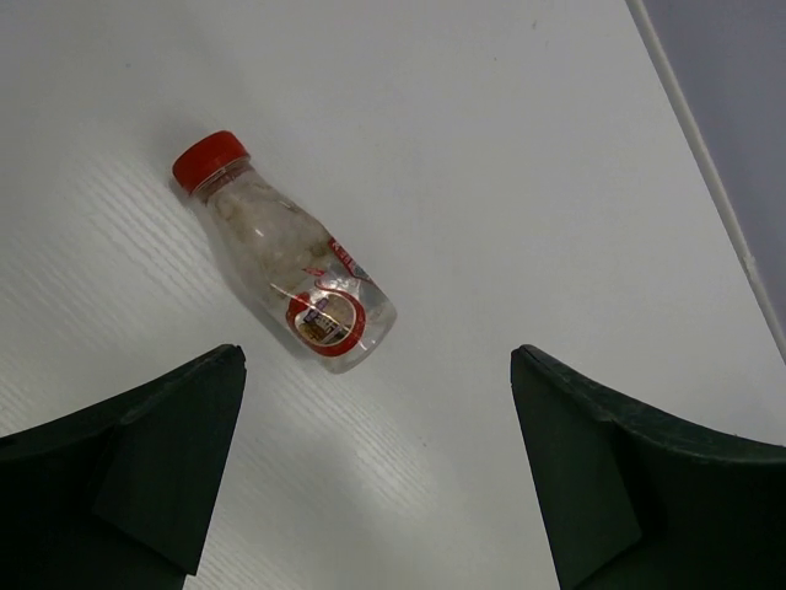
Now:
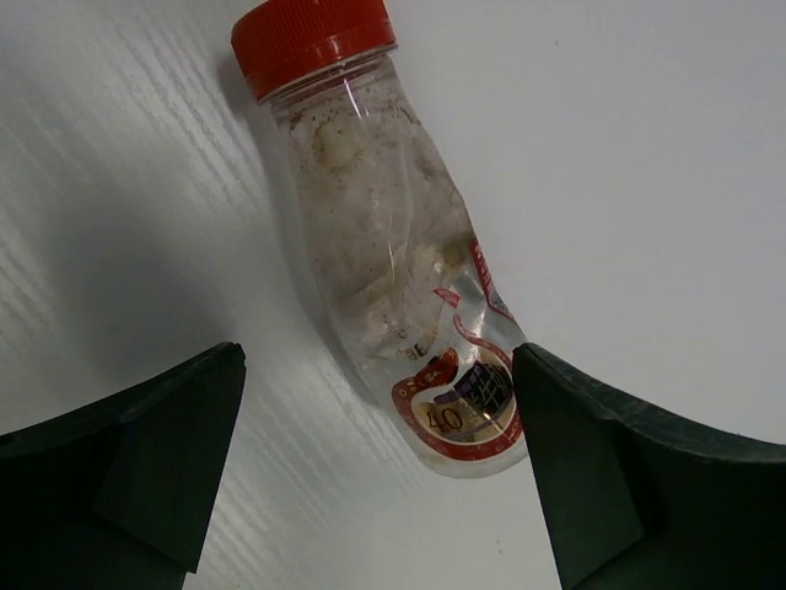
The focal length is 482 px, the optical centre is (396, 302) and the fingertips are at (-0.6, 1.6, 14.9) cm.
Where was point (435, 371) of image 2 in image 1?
[296, 303]
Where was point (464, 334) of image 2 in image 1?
[320, 287]
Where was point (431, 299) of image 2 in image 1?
[299, 272]
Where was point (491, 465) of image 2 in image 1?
[351, 353]
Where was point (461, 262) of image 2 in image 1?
[324, 253]
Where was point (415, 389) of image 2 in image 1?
[293, 316]
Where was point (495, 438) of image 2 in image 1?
[347, 336]
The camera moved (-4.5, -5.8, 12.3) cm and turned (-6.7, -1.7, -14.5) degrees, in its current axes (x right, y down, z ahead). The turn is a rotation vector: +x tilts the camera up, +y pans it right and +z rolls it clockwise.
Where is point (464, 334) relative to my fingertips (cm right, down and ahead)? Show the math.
In image 1: (320, 287)
Lens distortion: small
Corrected for the turn = (320, 287) rotated by (6.7, 1.7, 14.5) degrees = (347, 214)
Parallax in y = 214 - 334 = -120 px
Pixels from centre = 214 - 302 = -88 px
Depth = (focal length · move down - pixels from centre · move ahead) / parallax = (482 · (-5.8) - (-88) · 12.3) / (-120) = (-2795.6 - (-1082.4)) / (-120) = -1713.2 / (-120) = 14.3 cm
Right of the camera = (x - centre x) · depth / focal length = (464 - 396) · 14.3 / 482 = 2.0 cm
Down from the camera = (y - centre y) · depth / focal length = (334 - 302) · 14.3 / 482 = 0.9 cm
From the fingertips = (right, down, depth) - fingertips = (2.0, 0.9, 14.3) - (-0.6, 1.6, 14.9) = (2.6, -0.7, -0.6) cm
Between the fingers? maybe
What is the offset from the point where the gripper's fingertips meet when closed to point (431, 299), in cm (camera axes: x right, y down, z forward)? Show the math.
In image 1: (299, 272)
Lens distortion: small
Corrected for the turn = (299, 272) rotated by (6.7, 1.7, 14.5) degrees = (330, 194)
Parallax in y = 194 - 299 = -105 px
Pixels from centre = 194 - 302 = -108 px
Depth = (focal length · move down - pixels from centre · move ahead) / parallax = (482 · (-5.8) - (-108) · 12.3) / (-105) = (-2795.6 - (-1328.4)) / (-105) = -1467.2 / (-105) = 14.0 cm
Right of the camera = (x - centre x) · depth / focal length = (431 - 396) · 14.0 / 482 = 1.0 cm
Down from the camera = (y - centre y) · depth / focal length = (299 - 302) · 14.0 / 482 = -0.1 cm
From the fingertips = (right, down, depth) - fingertips = (1.0, -0.1, 14.0) - (-0.6, 1.6, 14.9) = (1.6, -1.7, -0.9) cm
Between the fingers? maybe
